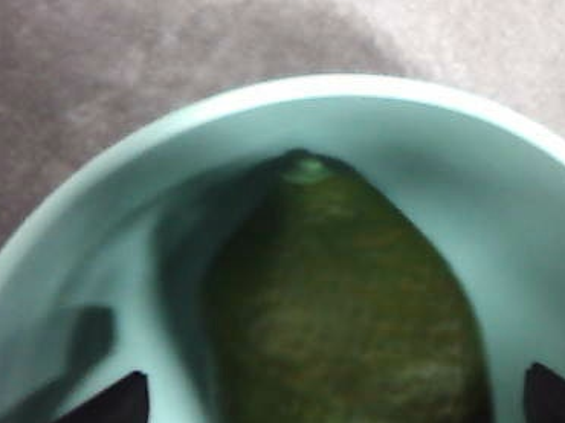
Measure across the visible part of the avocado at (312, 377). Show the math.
True size ≈ 4.4 cm
Edges: (217, 388), (484, 358)
Size in pixels = √((484 - 217)² + (388 - 358)²) = 269 px
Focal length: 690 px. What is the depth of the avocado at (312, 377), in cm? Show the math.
Distance = focal length · true size / size in pixels = 690 · 4.4 / 269 = 11.3 cm
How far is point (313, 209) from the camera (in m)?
0.119
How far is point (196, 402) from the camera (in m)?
0.154
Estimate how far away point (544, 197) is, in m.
0.120
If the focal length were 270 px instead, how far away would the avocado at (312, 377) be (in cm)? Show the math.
Distance = focal length · true size / size in pixels = 270 · 4.4 / 269 = 4.4 cm
